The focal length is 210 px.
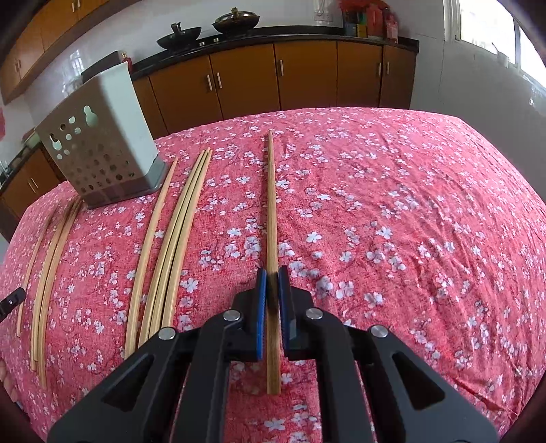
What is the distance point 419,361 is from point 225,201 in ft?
0.58

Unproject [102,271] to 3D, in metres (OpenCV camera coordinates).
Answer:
(-0.156, 0.046, 0.142)

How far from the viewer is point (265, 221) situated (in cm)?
16.2

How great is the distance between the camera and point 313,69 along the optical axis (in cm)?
106.8

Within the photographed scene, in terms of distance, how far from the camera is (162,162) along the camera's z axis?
22.5cm

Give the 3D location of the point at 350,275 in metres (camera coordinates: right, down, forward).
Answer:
(0.050, 0.035, 0.126)

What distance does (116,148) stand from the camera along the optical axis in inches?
6.14

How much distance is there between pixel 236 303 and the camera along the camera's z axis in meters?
0.09

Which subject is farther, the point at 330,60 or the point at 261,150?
the point at 330,60

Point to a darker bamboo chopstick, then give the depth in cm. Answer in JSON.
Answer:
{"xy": [271, 204], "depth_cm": 17.0}

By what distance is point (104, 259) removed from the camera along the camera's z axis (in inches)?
5.95

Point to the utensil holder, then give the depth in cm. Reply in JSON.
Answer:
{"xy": [99, 153], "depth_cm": 15.4}

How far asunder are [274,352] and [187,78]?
134.4 centimetres

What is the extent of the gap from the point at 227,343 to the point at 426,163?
0.27 meters

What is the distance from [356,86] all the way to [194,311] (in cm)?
161.1

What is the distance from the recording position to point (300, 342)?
0.07m

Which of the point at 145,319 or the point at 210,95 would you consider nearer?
the point at 145,319

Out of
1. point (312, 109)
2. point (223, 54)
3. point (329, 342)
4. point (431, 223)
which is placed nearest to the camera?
point (329, 342)

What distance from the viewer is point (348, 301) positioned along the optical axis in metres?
0.12
